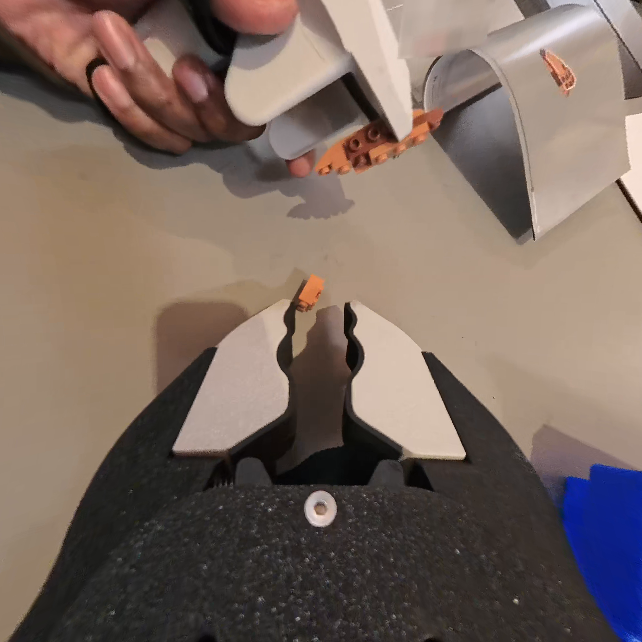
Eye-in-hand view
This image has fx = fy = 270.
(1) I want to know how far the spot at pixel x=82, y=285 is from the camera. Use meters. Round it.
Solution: 0.14 m
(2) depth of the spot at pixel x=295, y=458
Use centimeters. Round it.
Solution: 14 cm
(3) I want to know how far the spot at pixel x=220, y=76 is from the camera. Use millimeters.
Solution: 134 mm
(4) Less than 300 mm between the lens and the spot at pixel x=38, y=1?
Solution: Yep
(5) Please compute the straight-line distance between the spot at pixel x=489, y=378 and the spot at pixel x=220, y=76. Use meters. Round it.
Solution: 0.23 m
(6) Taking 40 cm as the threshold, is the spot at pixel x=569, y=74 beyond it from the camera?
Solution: Nope
